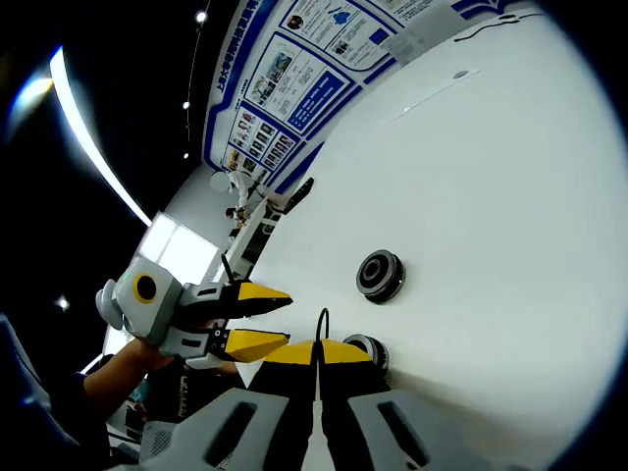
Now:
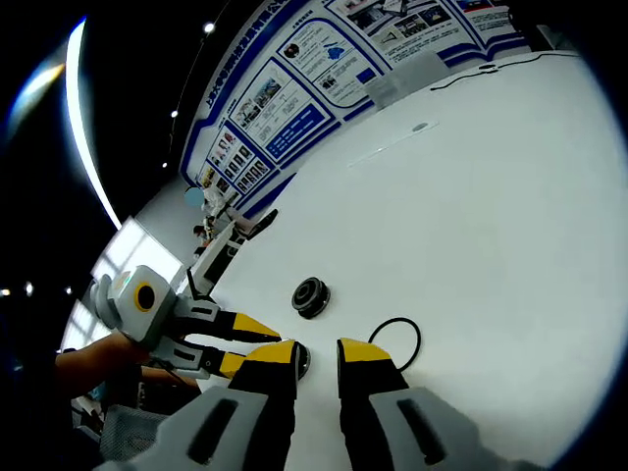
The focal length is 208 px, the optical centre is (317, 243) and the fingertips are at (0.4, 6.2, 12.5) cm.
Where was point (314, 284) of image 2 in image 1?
[386, 259]
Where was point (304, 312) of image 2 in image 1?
[375, 297]
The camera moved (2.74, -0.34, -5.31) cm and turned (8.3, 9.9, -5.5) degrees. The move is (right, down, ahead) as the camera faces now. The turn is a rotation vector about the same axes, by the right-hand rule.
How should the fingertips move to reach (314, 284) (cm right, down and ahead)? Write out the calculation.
Same point in image 1: (386, 259)
Lens distortion: small
With the camera's turn undone = (386, 259) rotated by (-8.3, -9.9, 5.5) degrees = (346, 293)
Shift in x = 346 - 314 = 32 px
Pixels from centre = 346 - 317 = 29 px
Depth = (focal length · move right - pixels from centre · move ahead) / shift = (208 · 2.74 - 29 · (-5.31)) / 32 = (569.92 - (-153.99)) / 32 = 723.91 / 32 = 22.6 cm
Right of the camera = (x - centre x) · depth / focal length = (314 - 317) · 22.6 / 208 = -0.3 cm
Down from the camera = (y - centre y) · depth / focal length = (284 - 243) · 22.6 / 208 = 4.5 cm
From the fingertips = (right, down, depth) - fingertips = (-0.3, 4.5, 22.6) - (0.4, 6.2, 12.5) = (-0.7, -1.7, 10.1) cm
Between the fingers? no
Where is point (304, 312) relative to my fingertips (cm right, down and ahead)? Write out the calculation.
Same point in image 1: (375, 297)
Lens distortion: too large to triangulate
Depth ≈ 20.9 cm
Right of the camera ≈ -1.4 cm
Down from the camera ≈ 7.3 cm
From the fingertips = (right, down, depth) - fingertips = (-1.4, 7.3, 20.9) - (0.4, 6.2, 12.5) = (-1.8, 1.1, 8.4) cm
Between the fingers? no
